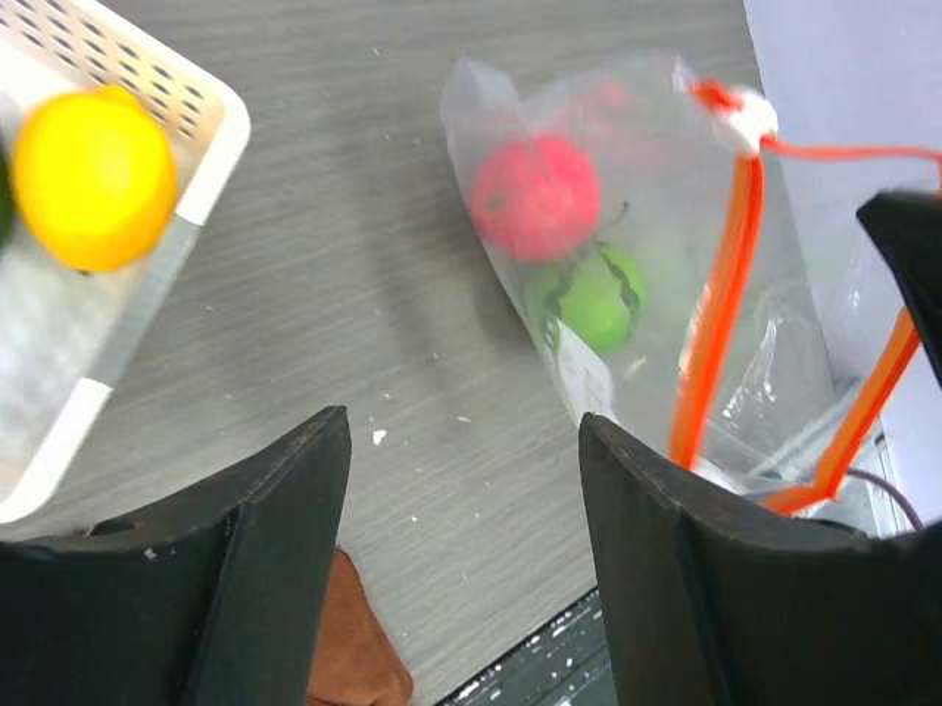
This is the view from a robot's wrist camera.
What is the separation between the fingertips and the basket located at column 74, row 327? The gap from the gripper tips to the basket is around 10.1 inches.
